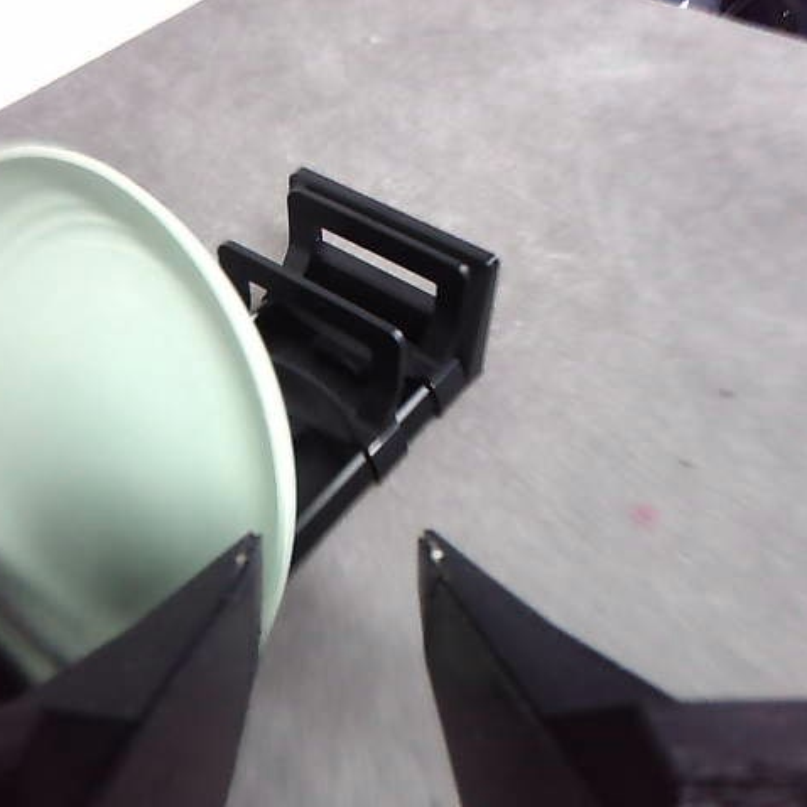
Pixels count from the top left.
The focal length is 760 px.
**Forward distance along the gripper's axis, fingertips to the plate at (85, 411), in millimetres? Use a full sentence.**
The fingertips would draw even with the plate at (85, 411) after a forward move of 134 millimeters.

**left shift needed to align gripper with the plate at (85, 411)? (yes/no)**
yes

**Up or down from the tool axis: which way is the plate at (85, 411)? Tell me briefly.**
Move the gripper down.

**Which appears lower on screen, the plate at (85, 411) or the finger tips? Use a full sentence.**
The finger tips are lower in the photo.

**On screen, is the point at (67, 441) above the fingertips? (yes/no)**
Yes.

